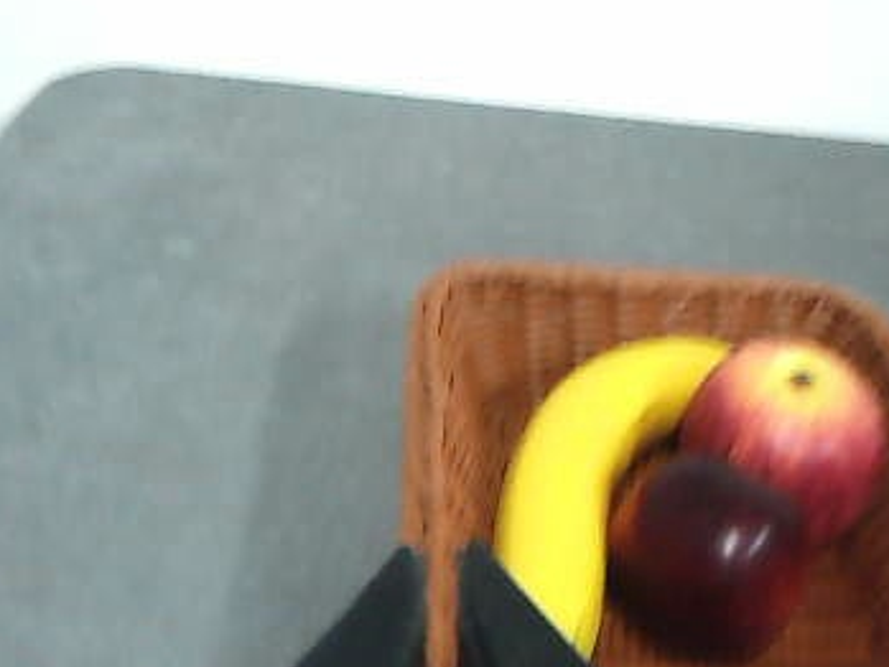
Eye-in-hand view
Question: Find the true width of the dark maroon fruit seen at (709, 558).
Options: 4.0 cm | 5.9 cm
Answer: 5.9 cm

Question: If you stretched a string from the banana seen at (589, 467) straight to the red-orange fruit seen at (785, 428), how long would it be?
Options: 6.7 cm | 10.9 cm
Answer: 6.7 cm

